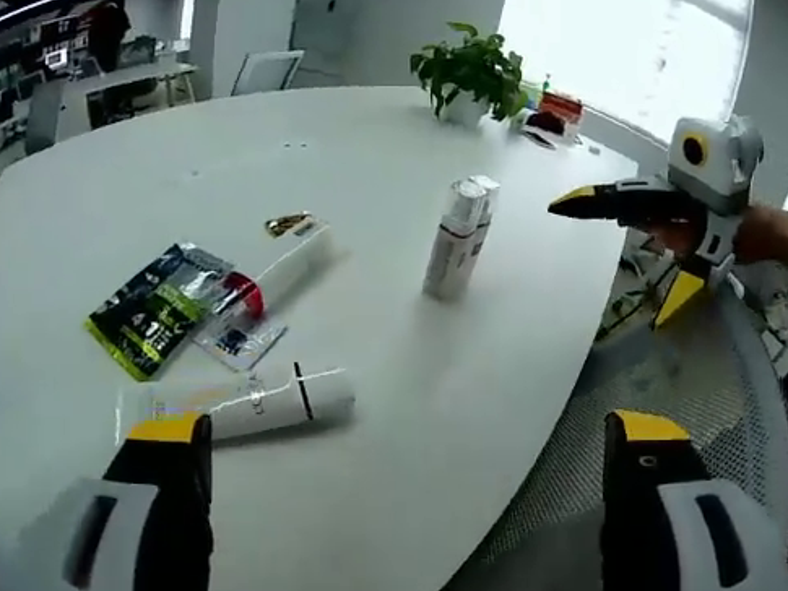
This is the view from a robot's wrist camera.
A robot reported the white bottle at (447, 273) as the less distant object compared with the plant. Was that report accurate? yes
If someone said the plant is nearer the camera than the white bottle at (447, 273), would they be right or wrong? wrong
Treated as a south-up map, would the plant lie to the north of the white bottle at (447, 273)? no
